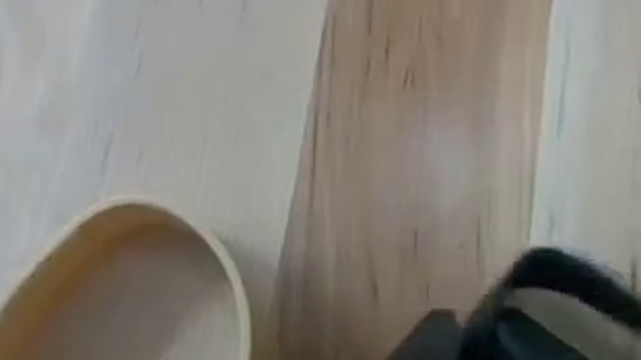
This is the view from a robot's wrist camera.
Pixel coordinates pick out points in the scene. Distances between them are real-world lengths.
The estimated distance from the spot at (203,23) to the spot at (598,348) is four inches.
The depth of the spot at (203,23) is five inches.
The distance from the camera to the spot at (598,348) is four inches.
